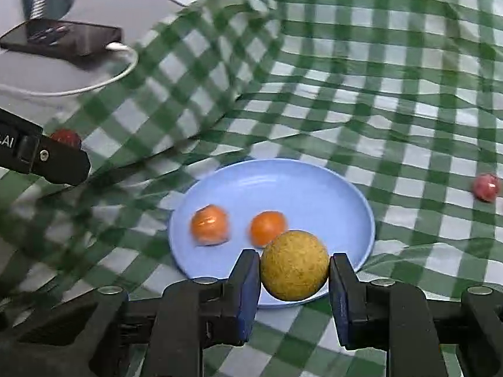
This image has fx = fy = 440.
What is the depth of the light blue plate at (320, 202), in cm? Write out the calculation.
Real span ~ 20.3 cm
Edges: (169, 223), (370, 210)
Apparent span = sqrt((370 - 169)**2 + (223 - 210)**2) = 201 px
Distance from the camera = focal length * real span / apparent span = 440 * 20.3 / 201 = 44.4 cm
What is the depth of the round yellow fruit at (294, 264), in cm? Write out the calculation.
Real span ~ 2.3 cm
Edges: (294, 230), (294, 300)
Apparent span = 300 - 230 = 70 px
Distance from the camera = focal length * real span / apparent span = 440 * 2.3 / 70 = 14.5 cm
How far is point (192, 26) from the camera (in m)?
0.581
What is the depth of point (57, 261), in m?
0.368
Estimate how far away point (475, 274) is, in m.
0.392
